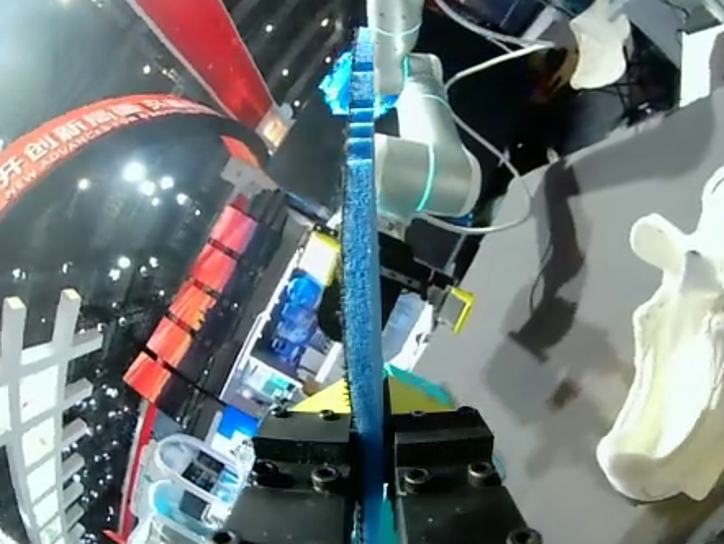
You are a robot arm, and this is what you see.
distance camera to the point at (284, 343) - 6.2 m
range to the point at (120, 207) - 3.9 m
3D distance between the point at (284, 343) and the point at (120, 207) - 3.7 m
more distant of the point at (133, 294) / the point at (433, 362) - the point at (133, 294)
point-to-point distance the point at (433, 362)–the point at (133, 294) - 5.8 m
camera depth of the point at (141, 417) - 5.4 m
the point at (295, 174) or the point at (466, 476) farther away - the point at (295, 174)
